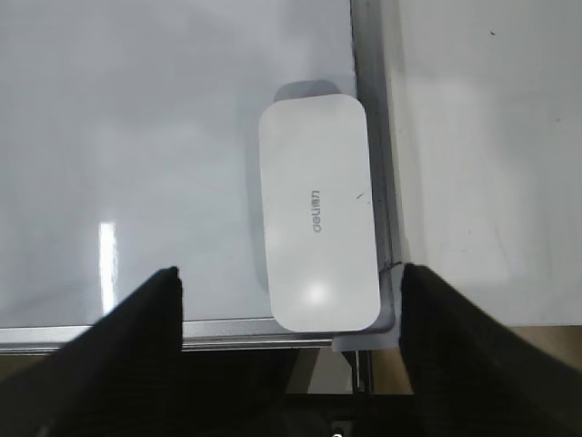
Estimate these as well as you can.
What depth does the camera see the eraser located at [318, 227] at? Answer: 24.7 cm.
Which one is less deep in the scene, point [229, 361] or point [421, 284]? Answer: Point [421, 284].
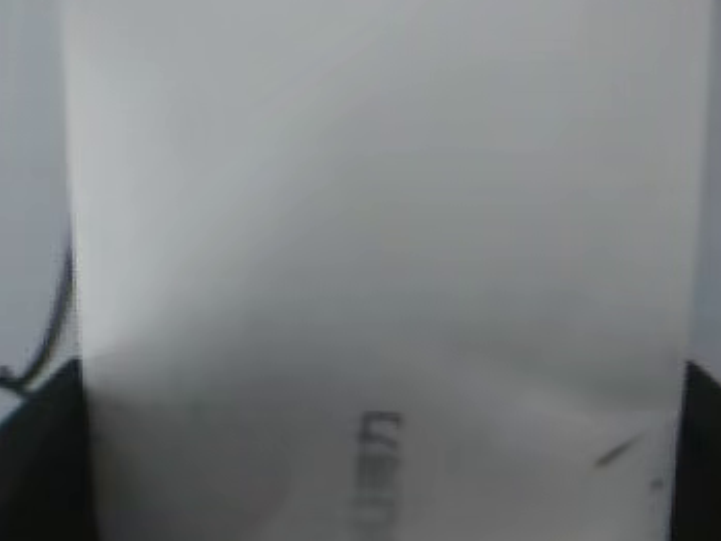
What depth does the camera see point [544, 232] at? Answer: 10.2 cm.
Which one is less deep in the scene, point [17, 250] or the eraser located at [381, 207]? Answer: The eraser located at [381, 207].
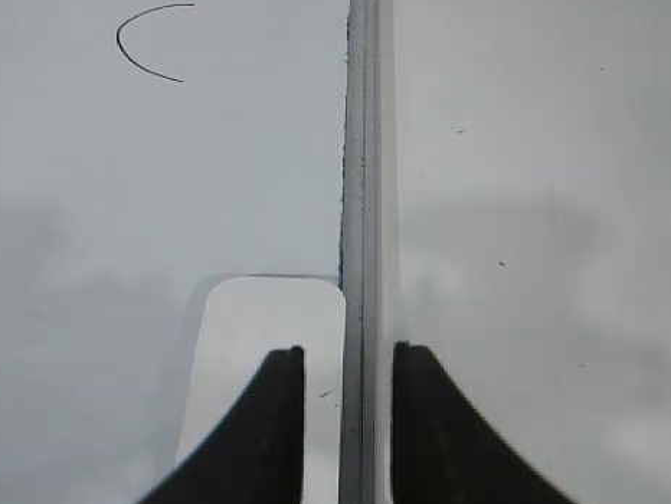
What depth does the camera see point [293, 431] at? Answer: 10.3 cm.
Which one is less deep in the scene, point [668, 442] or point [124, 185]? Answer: Point [668, 442].
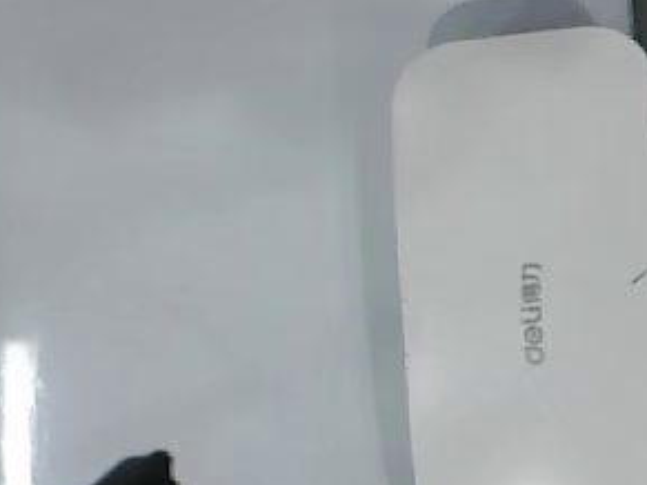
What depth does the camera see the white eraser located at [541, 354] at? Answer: 24.2 cm.
